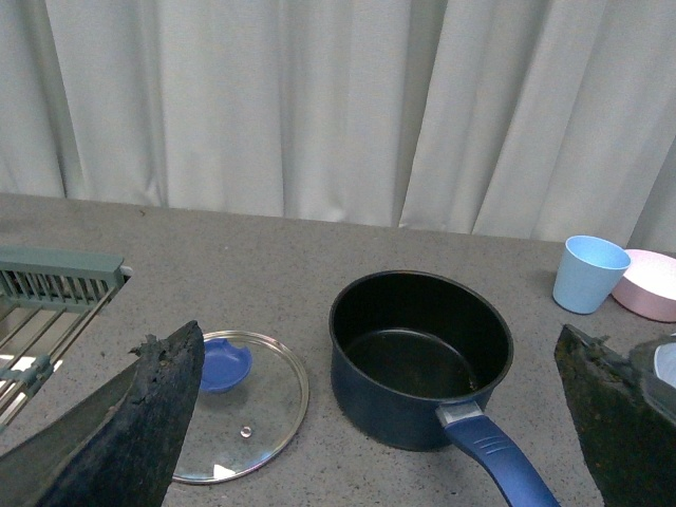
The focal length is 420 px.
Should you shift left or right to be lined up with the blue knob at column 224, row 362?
Left
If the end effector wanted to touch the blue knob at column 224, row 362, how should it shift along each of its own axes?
Left by 113 mm, down by 207 mm and forward by 208 mm
